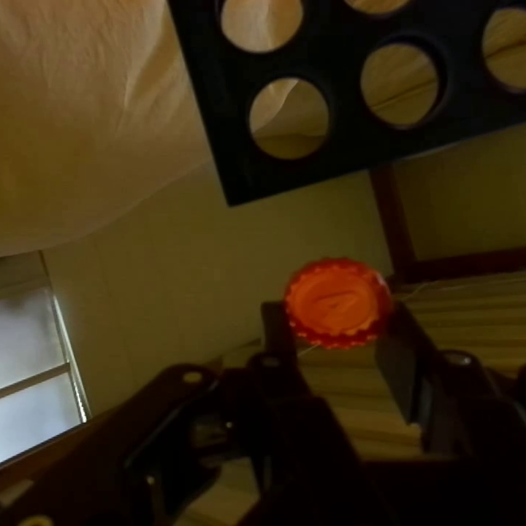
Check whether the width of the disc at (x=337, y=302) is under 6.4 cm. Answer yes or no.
yes
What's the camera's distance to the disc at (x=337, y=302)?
15.8 cm
